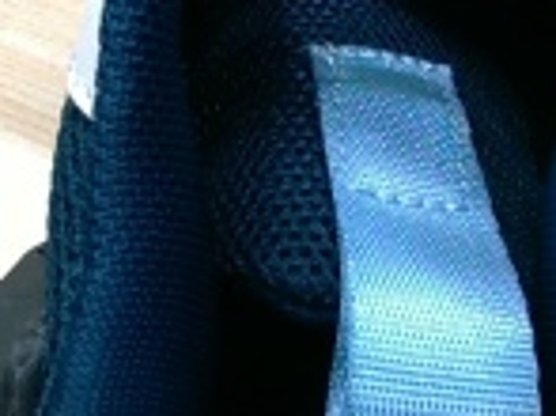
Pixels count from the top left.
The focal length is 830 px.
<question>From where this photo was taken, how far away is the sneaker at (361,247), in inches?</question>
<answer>It's roughly 3.0 in from the lens.</answer>
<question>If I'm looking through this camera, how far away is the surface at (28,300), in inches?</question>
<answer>I'd estimate 3.5 in.</answer>
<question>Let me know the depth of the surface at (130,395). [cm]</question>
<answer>6.6 cm from the camera.</answer>
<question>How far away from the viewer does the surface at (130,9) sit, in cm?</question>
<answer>Depth: 7.2 cm.</answer>
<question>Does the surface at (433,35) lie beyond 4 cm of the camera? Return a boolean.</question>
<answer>True</answer>
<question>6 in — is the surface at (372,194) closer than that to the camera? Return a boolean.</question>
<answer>True</answer>
